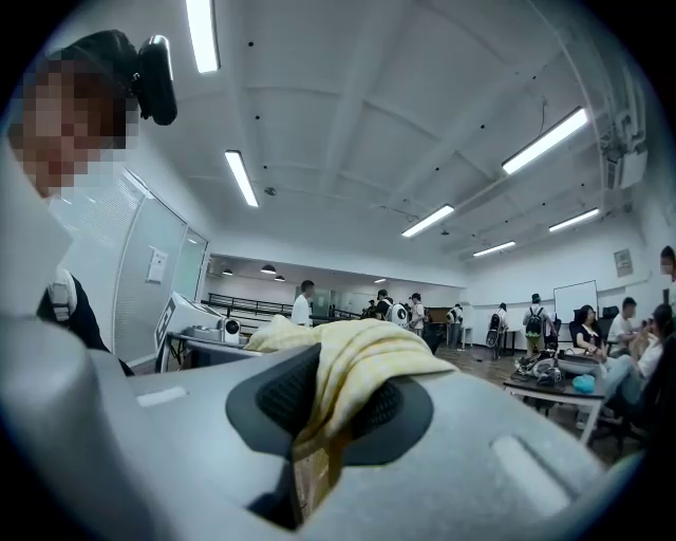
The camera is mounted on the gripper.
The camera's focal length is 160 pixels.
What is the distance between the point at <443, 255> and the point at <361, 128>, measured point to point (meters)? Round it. 4.24
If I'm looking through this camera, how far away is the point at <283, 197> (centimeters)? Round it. 339
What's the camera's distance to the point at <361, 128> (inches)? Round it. 76
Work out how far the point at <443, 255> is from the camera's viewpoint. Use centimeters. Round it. 440
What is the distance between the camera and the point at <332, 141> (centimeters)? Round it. 216
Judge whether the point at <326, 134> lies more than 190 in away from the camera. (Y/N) N
